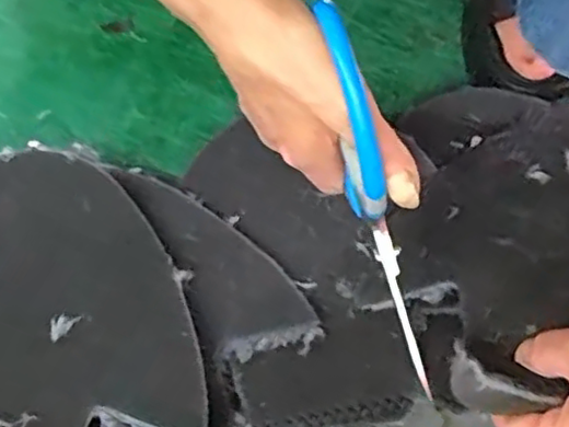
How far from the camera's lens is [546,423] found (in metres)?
0.28

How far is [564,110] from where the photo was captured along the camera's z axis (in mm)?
413

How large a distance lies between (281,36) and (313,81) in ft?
0.07

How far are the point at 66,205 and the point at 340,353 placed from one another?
0.18m

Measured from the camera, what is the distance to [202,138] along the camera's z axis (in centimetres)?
45.6

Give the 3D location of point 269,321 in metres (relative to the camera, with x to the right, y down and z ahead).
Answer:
(-0.008, 0.063, 0.393)

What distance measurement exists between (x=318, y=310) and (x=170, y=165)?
13.8 cm

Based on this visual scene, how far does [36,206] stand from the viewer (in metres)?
0.42

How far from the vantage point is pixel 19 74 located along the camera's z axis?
477 mm

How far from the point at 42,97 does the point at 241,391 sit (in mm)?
241

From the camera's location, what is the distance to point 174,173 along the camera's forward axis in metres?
0.45

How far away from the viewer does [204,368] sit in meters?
0.37

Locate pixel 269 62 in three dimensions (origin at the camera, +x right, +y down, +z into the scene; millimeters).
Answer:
(-6, -61, 292)

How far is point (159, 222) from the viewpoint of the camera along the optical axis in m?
0.42

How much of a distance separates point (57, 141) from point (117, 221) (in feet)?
0.28

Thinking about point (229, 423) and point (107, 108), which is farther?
point (107, 108)

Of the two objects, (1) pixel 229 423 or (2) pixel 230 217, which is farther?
(2) pixel 230 217

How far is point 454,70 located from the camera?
0.47m

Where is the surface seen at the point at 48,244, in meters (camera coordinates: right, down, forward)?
(-0.139, 0.020, 0.411)

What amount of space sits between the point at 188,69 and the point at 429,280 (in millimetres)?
222
